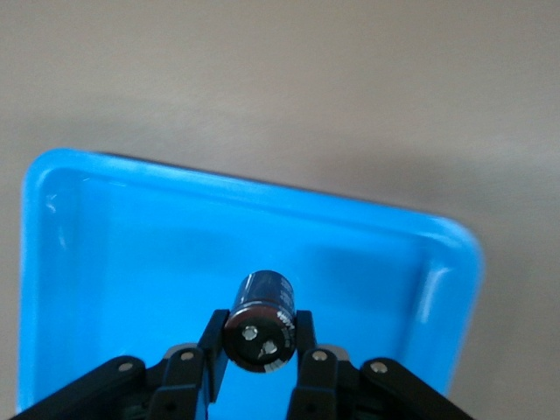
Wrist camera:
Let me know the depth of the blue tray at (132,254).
Approximately 283 millimeters.

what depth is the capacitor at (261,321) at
Approximately 136 millimeters.

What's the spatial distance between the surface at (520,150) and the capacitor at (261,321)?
It comes to 221 millimeters.

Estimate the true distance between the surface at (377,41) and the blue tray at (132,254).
About 251 millimeters, straight-line.

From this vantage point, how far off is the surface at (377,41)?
Looks like 235 millimeters.

